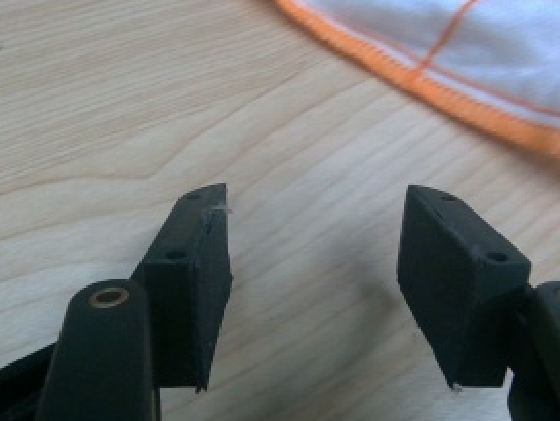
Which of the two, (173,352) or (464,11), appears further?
(464,11)

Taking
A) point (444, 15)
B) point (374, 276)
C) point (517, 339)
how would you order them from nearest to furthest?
point (517, 339) < point (374, 276) < point (444, 15)

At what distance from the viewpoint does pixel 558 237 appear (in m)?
0.12

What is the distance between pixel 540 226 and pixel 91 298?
0.380 feet

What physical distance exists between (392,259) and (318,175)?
3.1 centimetres

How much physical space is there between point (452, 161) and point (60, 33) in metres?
0.14

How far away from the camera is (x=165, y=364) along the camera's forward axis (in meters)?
0.07

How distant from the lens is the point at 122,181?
4.87 inches

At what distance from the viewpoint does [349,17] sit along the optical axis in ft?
0.50

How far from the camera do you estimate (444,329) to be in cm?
8.1

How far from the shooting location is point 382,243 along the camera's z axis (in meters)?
0.12

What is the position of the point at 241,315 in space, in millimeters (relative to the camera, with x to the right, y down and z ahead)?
(-9, 25, 108)

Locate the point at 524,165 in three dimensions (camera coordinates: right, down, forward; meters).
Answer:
(0.073, -0.013, 0.133)

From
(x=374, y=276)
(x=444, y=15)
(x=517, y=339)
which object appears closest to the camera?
(x=517, y=339)

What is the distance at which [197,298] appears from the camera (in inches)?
2.87

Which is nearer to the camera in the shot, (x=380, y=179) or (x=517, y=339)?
(x=517, y=339)

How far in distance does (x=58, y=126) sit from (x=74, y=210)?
0.099ft

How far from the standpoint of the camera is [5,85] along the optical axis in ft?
0.45

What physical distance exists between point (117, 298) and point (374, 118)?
98 mm

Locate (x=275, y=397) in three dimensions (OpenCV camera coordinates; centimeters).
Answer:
(-0.1, 4.2, 10.0)

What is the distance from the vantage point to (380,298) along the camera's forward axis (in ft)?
0.37

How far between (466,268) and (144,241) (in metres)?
0.08

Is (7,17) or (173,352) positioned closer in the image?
(173,352)
